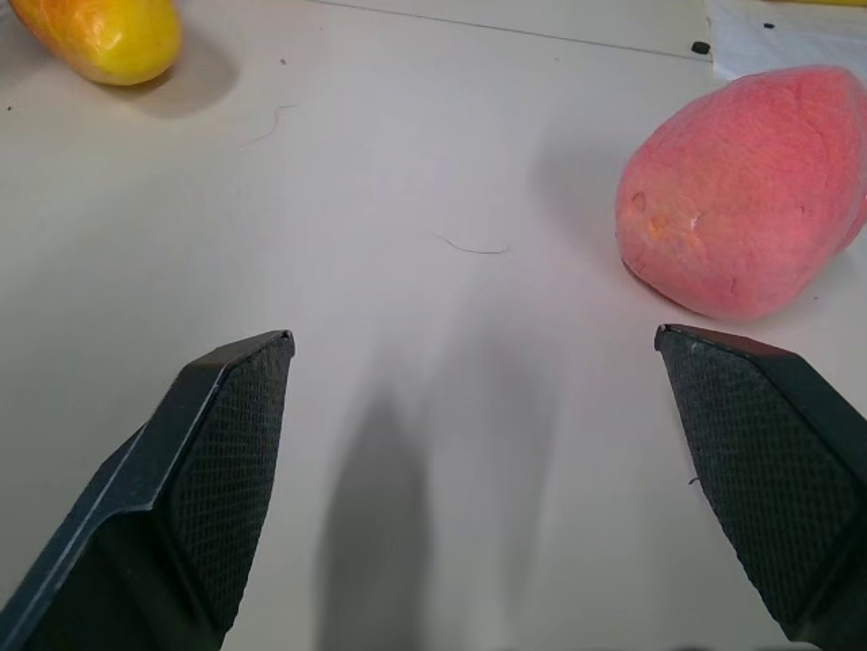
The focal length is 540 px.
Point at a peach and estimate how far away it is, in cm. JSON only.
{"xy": [747, 190], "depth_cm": 13.6}
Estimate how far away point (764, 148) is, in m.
0.134
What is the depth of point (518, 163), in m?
0.207
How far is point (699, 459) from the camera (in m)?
0.086
